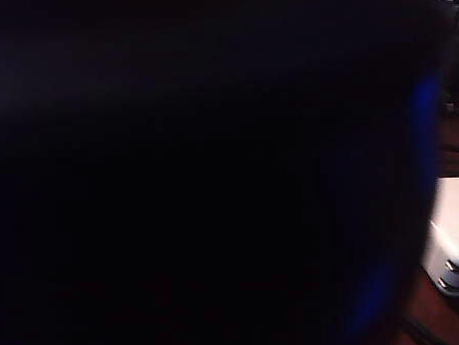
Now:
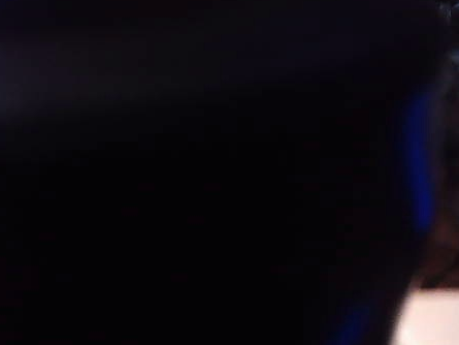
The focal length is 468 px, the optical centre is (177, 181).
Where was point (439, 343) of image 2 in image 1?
[455, 214]
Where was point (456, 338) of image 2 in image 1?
out of view
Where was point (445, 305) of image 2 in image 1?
out of view
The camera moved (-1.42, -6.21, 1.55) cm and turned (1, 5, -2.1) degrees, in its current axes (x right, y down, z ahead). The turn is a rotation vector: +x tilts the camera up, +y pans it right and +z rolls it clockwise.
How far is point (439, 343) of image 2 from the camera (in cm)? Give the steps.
Match in image 1: (455, 214)
Lens distortion: small
With the camera's turn undone = (455, 214) rotated by (-1, -5, 2.1) degrees = (401, 230)
Parallax in y = 230 − 343 = -113 px
Pixels from centre = 230 − 181 = 49 px
Depth = (focal length × move down − pixels from centre × move ahead) / parallax = (468 × (-6.21) − 49 × 1.55) / (-113) = (-2906.28 − 75.95) / (-113) = -2982.23 / (-113) = 26.4 cm
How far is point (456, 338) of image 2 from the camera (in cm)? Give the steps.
Match in image 1: out of view, so can't triangulate
Depth by eye ≈ 26.8 cm
